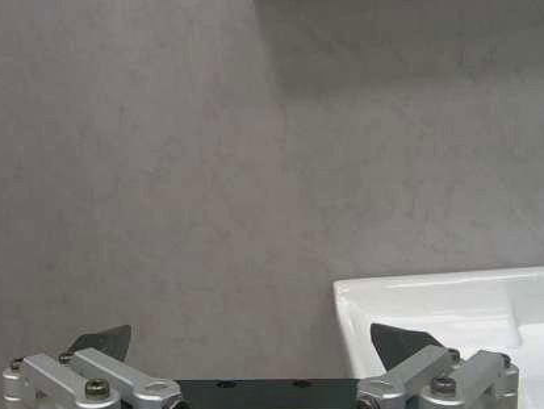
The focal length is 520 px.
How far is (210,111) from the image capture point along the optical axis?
3.57 inches

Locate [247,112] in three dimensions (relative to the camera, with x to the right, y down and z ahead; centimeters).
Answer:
(-0.4, -1.6, 9.1)

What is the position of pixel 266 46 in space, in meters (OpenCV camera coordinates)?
(-0.001, -0.027, 0.089)

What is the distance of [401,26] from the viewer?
0.088 m

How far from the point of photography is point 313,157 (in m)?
0.092

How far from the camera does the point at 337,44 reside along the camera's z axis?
8.9cm

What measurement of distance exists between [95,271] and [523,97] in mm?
82

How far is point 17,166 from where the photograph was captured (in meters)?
0.092

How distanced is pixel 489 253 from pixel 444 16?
42mm

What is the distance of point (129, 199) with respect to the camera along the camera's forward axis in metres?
0.094

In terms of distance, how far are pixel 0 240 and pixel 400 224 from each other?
75 millimetres

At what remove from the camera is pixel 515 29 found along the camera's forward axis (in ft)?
0.290

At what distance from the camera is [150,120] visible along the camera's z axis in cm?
9.1

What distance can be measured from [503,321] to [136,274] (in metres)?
0.067

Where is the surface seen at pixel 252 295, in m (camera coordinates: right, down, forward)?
(-0.004, 0.017, 0.098)

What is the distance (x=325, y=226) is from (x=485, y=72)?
3.7 cm

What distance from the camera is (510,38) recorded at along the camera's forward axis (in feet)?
0.291
